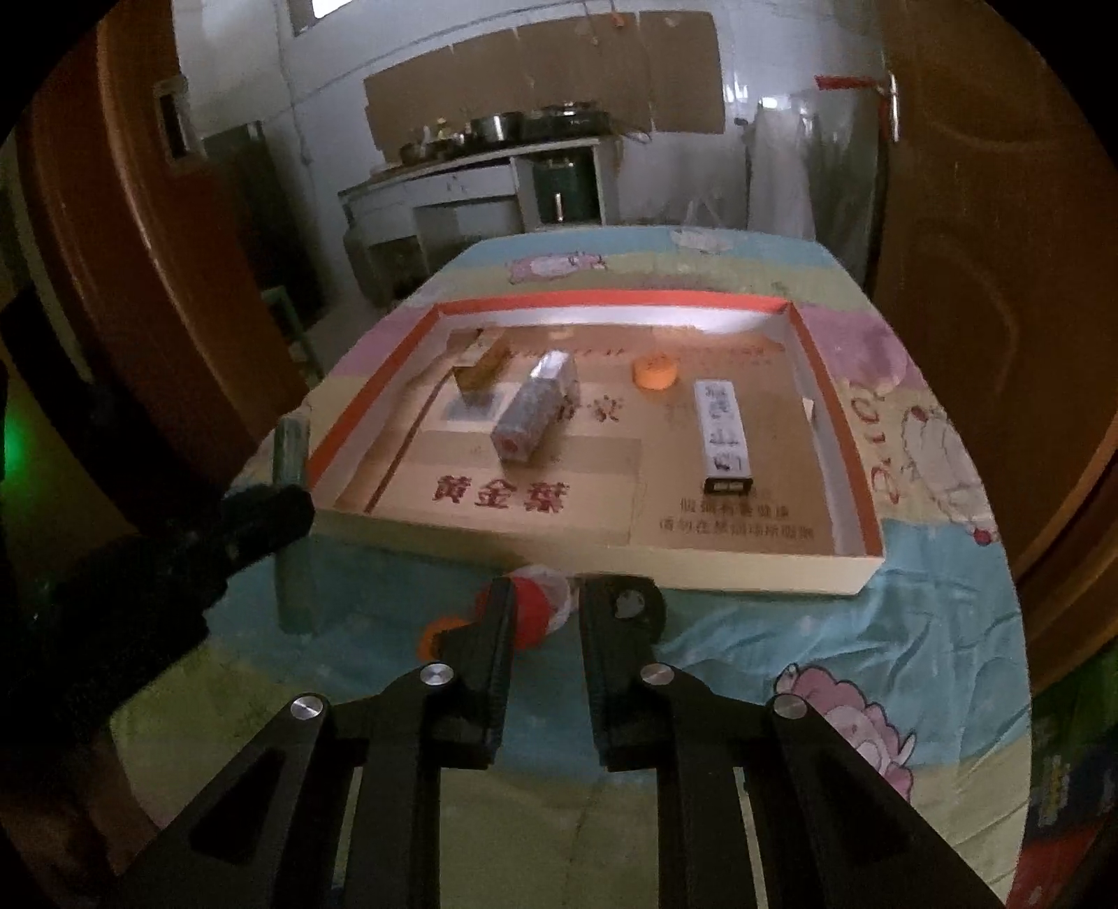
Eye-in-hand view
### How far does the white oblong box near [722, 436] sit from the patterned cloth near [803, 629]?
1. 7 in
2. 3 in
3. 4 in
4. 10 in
3. 4 in

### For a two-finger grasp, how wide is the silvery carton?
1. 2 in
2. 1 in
2. 1 in

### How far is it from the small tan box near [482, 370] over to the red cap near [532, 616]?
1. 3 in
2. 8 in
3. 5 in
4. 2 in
2. 8 in

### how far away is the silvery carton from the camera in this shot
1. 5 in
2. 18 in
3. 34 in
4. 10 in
4. 10 in

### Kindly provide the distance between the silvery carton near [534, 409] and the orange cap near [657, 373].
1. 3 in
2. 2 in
1. 3 in

